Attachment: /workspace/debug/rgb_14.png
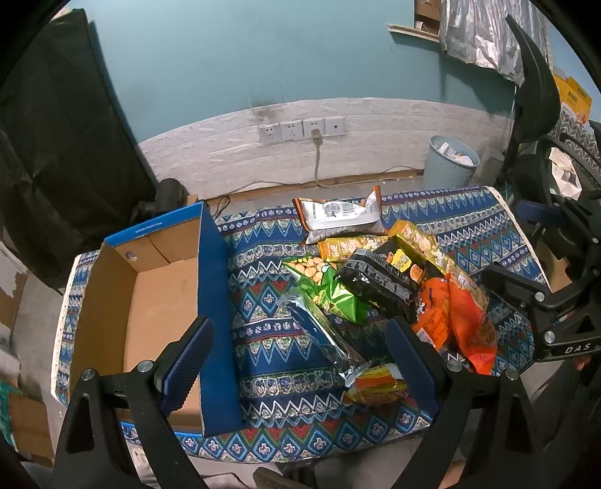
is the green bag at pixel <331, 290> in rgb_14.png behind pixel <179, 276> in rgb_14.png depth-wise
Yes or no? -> no
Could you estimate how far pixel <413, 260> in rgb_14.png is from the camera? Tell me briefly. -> Roughly 31.7 centimetres.
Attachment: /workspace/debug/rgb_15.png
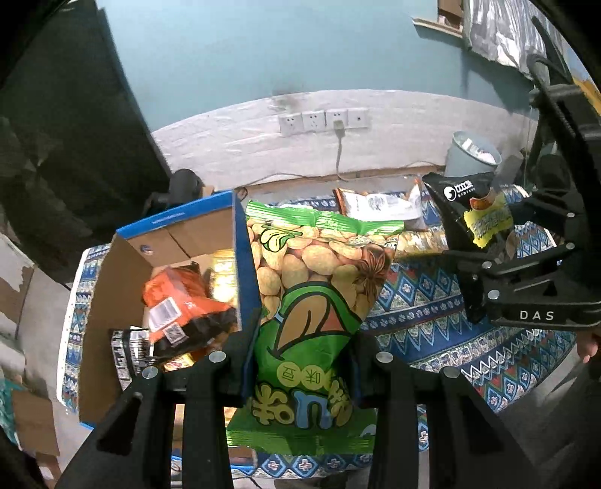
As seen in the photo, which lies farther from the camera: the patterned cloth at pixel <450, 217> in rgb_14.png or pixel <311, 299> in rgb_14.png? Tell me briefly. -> The patterned cloth at pixel <450, 217> in rgb_14.png sits farther back.
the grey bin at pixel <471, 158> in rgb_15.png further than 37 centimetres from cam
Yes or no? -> yes
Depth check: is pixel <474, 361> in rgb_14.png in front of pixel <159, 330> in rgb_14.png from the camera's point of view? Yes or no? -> yes
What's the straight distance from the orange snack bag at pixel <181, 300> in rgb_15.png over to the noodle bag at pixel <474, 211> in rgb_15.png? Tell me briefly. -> Just about 25.5 centimetres.
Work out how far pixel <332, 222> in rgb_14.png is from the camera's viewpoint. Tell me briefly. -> 35.3 centimetres, roughly.
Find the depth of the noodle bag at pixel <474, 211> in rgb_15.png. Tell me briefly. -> 12.9 centimetres or so.
